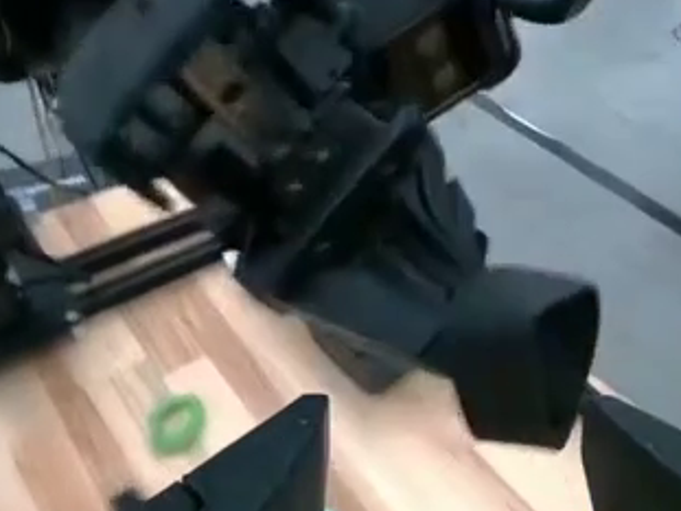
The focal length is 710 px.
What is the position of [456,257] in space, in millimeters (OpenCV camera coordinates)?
(30, 1, 180)

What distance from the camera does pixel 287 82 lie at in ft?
0.608

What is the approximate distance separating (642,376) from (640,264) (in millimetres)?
426

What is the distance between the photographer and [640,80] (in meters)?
2.802

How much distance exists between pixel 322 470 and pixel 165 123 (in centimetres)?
9.3

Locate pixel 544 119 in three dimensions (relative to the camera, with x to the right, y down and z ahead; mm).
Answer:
(745, -491, 2573)

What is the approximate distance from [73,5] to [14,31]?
0.029 metres

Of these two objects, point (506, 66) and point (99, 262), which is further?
point (99, 262)

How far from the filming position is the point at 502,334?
153mm

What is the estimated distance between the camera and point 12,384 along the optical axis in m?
0.630

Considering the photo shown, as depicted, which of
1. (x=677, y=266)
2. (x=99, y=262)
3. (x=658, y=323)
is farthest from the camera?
(x=677, y=266)

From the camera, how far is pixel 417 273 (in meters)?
0.183

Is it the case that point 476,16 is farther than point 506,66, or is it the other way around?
point 506,66

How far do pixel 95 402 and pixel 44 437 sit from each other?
4.8 centimetres

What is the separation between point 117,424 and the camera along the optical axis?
23.54 inches

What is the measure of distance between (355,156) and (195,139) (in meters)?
0.038

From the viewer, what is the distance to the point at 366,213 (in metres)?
0.184

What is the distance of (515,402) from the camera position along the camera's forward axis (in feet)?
0.526

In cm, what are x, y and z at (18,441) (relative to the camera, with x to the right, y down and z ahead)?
(-26.1, 15.2, 58.7)

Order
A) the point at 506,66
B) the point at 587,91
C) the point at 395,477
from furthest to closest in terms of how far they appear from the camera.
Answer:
the point at 587,91
the point at 395,477
the point at 506,66

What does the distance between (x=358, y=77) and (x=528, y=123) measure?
247.7 cm

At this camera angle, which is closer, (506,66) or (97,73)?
(97,73)

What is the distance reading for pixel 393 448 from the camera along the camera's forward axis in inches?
22.63
